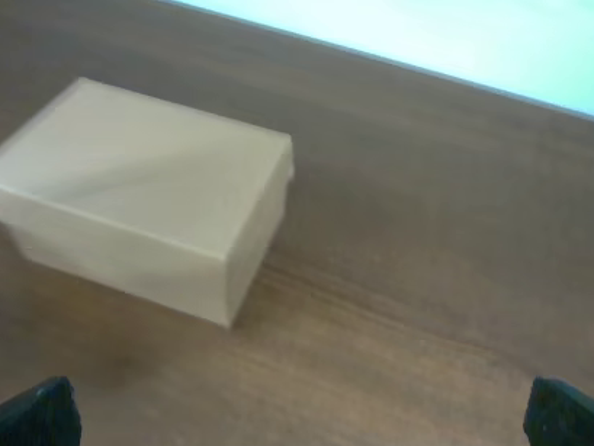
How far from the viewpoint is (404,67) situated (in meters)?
0.66

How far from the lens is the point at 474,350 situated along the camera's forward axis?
0.39 m

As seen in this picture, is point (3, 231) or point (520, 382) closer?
point (520, 382)

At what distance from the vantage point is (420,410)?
0.35 metres

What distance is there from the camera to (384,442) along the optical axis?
33.9cm

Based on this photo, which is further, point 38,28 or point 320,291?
point 38,28

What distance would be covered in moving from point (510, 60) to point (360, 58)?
0.20 metres

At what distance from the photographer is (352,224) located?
47.0 cm

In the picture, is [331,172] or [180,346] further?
[331,172]

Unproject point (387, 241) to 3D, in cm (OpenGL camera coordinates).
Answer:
(8.8, -1.9, -45.8)

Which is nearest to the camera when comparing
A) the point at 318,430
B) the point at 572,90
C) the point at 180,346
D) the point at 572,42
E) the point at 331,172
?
the point at 318,430

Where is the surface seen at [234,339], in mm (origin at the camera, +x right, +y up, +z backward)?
(-50, -94, -382)

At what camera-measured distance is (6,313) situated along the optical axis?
382 mm

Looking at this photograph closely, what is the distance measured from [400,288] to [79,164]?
0.28m

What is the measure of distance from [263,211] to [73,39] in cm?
44.9

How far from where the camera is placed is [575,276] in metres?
0.45

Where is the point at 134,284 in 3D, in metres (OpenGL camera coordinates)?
(-0.131, -0.049, -0.383)

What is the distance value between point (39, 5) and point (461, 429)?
0.77 m

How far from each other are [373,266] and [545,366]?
6.54 inches

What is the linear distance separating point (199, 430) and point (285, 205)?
0.23m

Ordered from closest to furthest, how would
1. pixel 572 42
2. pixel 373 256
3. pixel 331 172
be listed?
pixel 373 256, pixel 331 172, pixel 572 42

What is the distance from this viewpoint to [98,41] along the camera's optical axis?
64.2 centimetres

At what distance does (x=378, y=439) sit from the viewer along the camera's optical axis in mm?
340
